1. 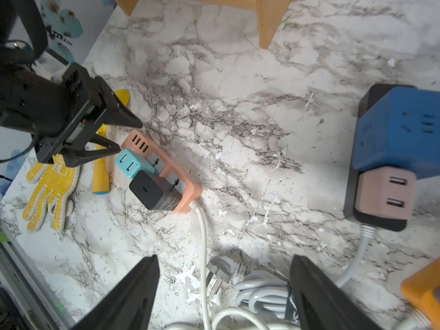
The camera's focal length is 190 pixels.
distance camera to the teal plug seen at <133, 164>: 10 in
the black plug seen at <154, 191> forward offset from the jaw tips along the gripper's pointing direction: 5 in
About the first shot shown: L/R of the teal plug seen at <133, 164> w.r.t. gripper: left
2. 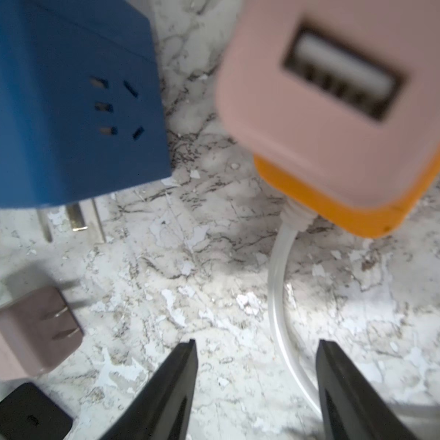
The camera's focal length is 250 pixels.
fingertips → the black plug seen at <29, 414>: 7 in
